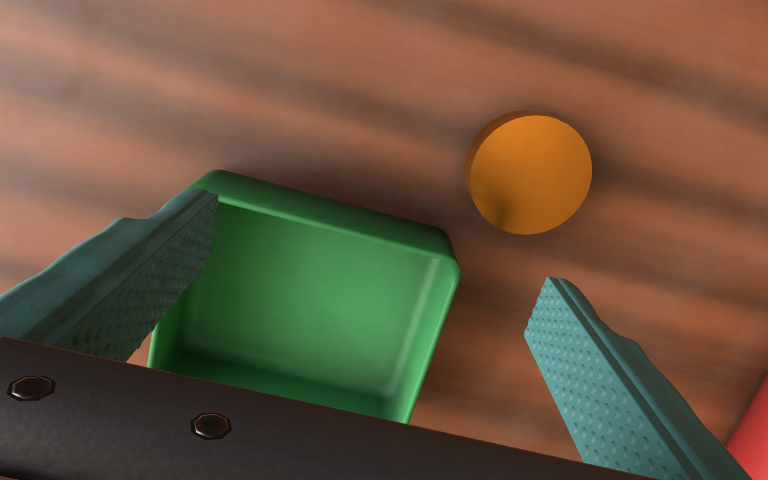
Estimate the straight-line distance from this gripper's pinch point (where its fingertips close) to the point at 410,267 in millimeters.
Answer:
82

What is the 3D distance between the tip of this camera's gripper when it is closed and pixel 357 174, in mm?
80

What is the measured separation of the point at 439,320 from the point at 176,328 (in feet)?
0.42

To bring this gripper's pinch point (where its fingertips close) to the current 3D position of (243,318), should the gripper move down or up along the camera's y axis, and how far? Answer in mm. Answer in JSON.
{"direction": "down", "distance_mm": 30}

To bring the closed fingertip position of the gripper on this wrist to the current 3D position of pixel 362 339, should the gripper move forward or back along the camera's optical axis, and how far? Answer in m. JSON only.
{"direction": "forward", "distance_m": 0.094}

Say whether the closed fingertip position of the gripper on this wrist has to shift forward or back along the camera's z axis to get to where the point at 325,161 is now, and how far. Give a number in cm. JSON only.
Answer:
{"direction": "forward", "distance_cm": 6.6}

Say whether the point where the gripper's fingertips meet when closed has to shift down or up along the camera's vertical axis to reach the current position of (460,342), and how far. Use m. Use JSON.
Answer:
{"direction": "down", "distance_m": 0.043}

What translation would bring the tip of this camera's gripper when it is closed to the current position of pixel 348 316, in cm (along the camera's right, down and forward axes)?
(-1.6, 2.9, 9.0)

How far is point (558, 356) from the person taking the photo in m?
0.16

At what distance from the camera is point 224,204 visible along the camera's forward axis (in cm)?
25.6

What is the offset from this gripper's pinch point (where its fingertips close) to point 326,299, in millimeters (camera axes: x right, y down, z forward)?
(-27, 20, 87)

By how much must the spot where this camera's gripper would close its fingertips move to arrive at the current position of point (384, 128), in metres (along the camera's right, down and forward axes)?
(0.002, -0.059, 0.061)

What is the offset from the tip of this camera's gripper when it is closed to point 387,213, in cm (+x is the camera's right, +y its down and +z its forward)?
(0.4, -2.2, 7.5)

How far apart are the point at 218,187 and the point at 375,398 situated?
0.14 metres

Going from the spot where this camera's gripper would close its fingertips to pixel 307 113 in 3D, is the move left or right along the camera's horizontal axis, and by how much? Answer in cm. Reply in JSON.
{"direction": "left", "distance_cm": 3.2}

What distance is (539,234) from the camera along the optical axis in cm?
26.4

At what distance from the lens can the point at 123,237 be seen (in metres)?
0.13

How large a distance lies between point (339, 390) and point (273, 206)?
112 mm

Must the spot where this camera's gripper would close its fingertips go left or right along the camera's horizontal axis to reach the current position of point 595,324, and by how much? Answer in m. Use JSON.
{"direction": "right", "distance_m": 0.061}

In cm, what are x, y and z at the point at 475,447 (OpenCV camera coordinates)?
(1.2, 2.8, 7.4)
